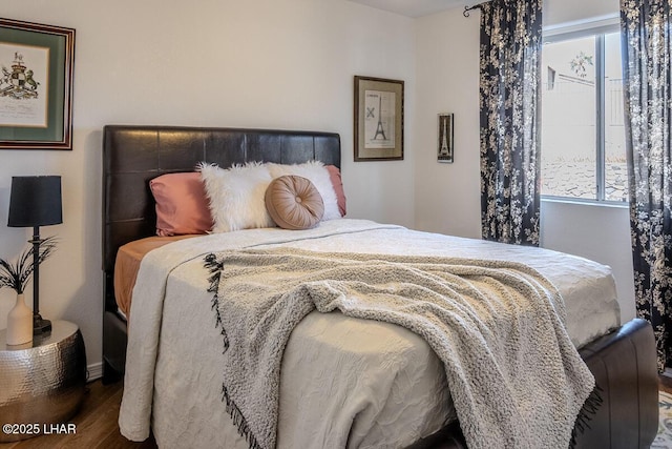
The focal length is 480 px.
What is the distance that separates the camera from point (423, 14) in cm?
428

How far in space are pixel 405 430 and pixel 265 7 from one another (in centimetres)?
309

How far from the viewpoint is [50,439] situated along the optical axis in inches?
88.7

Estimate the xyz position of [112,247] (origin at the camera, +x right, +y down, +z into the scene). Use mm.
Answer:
(-1263, 131, 2719)

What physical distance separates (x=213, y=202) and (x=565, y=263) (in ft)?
6.02

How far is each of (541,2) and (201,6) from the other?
2.37 m

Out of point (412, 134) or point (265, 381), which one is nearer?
point (265, 381)

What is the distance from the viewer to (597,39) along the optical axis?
130 inches

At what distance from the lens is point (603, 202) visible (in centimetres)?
334

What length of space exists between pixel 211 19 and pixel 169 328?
2121mm

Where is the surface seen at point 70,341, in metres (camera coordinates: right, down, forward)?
(-1.32, 0.58, 2.38)

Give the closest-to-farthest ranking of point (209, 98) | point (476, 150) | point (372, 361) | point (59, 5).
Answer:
point (372, 361) < point (59, 5) < point (209, 98) < point (476, 150)

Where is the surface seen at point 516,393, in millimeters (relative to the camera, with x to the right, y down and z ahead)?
(529, 497, 1411)

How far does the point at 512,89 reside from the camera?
362 cm

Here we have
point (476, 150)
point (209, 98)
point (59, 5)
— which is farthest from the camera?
point (476, 150)

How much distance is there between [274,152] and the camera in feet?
11.1

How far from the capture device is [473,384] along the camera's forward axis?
127cm

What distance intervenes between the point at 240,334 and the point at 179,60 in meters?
2.14

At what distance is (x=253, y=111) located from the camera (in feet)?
11.2

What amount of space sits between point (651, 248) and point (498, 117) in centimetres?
143

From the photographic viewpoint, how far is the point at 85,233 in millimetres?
2781

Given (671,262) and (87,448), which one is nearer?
(87,448)

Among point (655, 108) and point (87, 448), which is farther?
point (655, 108)
